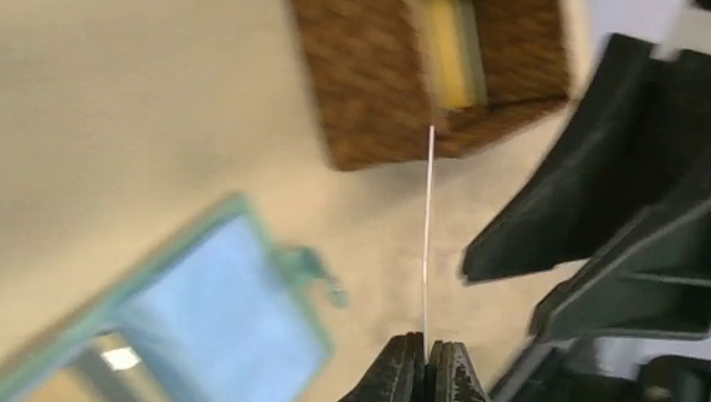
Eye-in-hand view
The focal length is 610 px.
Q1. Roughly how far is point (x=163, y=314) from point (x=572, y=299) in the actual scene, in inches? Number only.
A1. 6.7

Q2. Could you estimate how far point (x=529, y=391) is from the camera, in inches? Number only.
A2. 19.4

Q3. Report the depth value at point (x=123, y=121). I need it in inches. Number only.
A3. 10.5

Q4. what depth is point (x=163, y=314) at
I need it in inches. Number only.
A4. 10.6

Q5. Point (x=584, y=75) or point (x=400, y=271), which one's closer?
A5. point (x=400, y=271)

